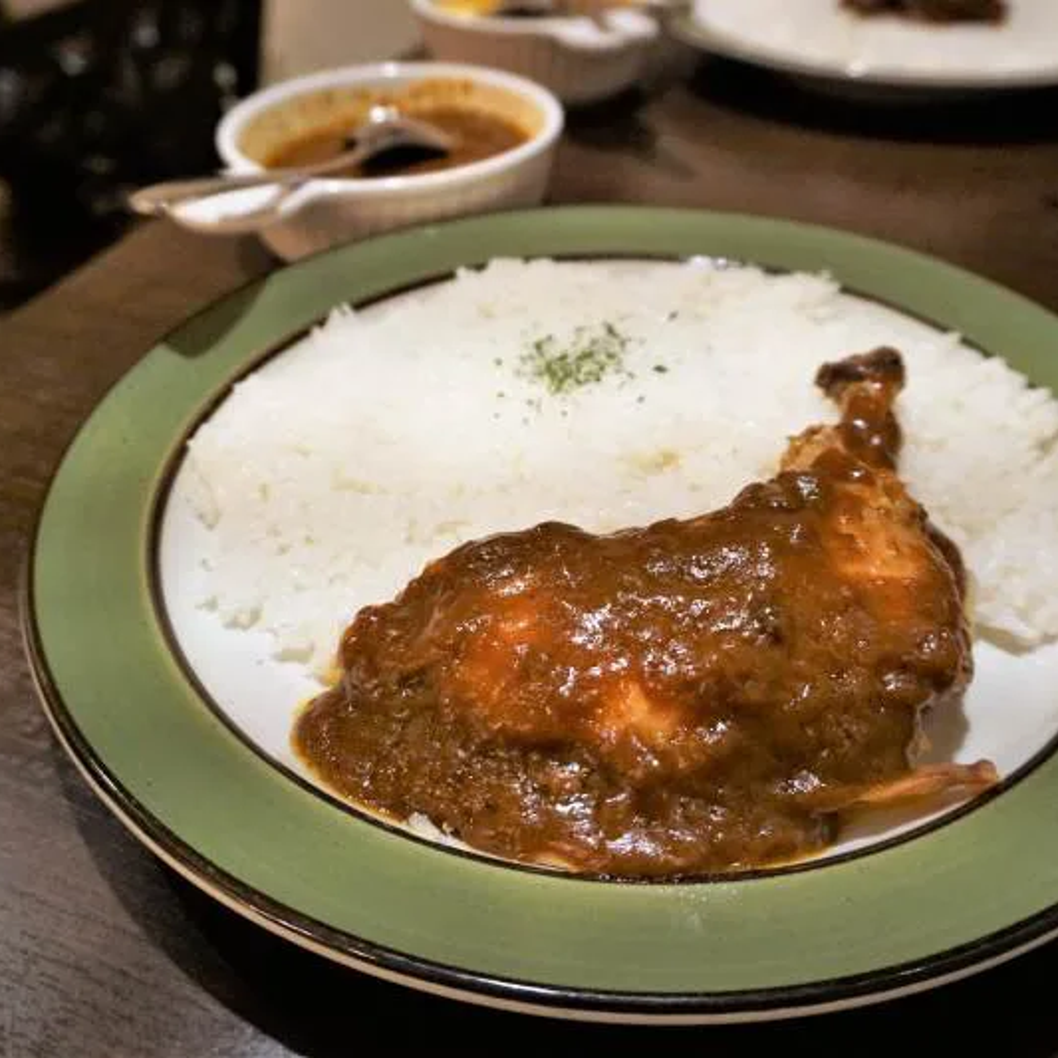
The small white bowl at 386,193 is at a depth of 52.9 centimetres.
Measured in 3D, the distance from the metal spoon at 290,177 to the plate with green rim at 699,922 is 30.8 centimetres.
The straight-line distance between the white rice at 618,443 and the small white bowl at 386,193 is 12.9 centimetres.
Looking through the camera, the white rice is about 46.0 centimetres away.
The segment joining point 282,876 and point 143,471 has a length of 13.9 centimetres.
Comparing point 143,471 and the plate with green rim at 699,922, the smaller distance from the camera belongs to the plate with green rim at 699,922.
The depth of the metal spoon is 53.7 centimetres.
